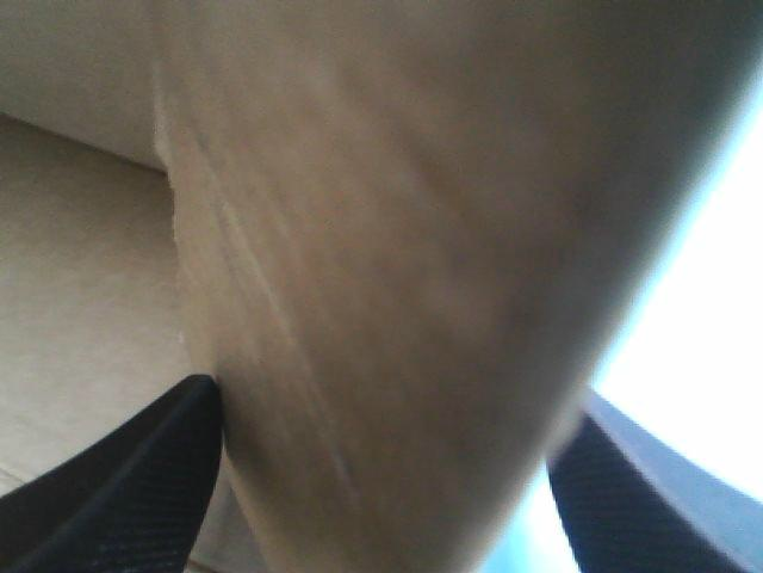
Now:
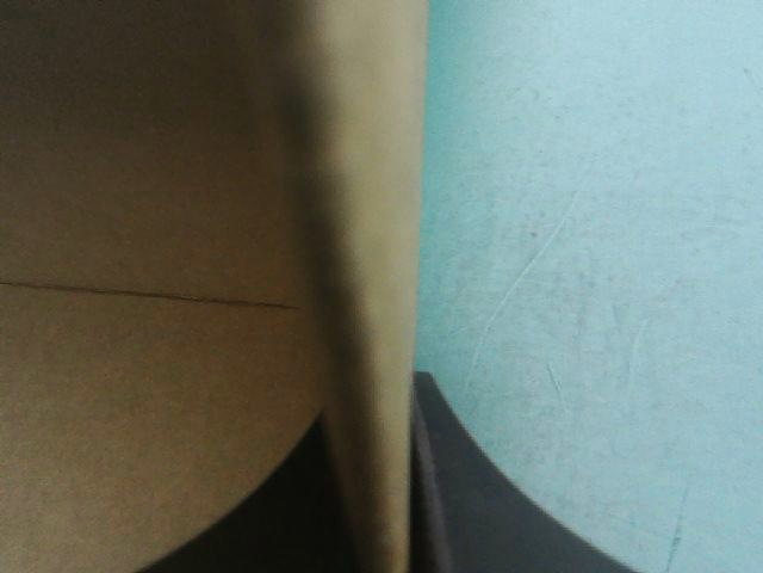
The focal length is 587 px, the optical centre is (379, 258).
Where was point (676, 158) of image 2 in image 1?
out of view
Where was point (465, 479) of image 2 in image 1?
on the gripper
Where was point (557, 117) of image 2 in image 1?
out of view
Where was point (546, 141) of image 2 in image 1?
out of view
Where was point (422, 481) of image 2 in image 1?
on the gripper
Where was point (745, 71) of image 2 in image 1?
out of view
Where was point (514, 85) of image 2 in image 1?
out of view
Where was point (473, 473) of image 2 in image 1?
on the gripper
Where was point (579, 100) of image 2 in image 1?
out of view
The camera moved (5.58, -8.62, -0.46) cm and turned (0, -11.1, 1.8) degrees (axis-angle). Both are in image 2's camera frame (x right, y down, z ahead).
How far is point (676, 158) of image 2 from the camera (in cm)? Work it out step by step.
In image 1: out of view, so can't triangulate
Estimated depth ≈ 22.9 cm
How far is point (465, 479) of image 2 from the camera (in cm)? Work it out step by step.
In image 1: it moves with the camera, so can't triangulate
Estimated depth ≈ 8.0 cm
